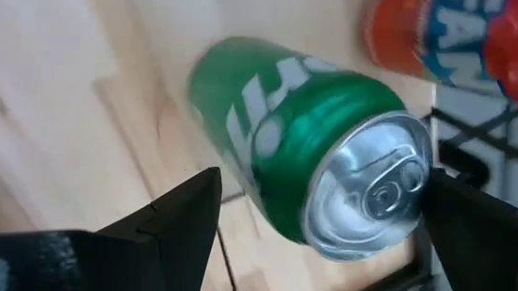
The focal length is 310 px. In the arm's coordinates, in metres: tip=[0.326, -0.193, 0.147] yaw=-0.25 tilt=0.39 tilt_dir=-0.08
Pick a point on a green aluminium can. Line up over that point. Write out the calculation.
Green aluminium can: at (291, 163)
Going straight down, the gripper lands at: (322, 182)
Offset right in the picture: about -0.017 m
Offset up in the picture: about 0.015 m
Picture right, in the arm's axes = (cos(yaw), sin(yaw)) = (cos(-0.25), sin(-0.25)) = (0.969, -0.247)
Picture up, in the arm's axes = (-sin(yaw), cos(yaw)) = (0.247, 0.969)
Move = offset right * picture right + offset up * picture up = -0.017 * (0.969, -0.247) + 0.015 * (0.247, 0.969) = (-0.013, 0.019) m
New position = tip + move = (0.326, -0.193) + (-0.013, 0.019) = (0.313, -0.174) m
Distance to move = sqrt((-0.013)^2 + 0.019^2) = 0.023 m
Lined up before moving (within 0.02 m)? 0.023 >= 0.02, so no
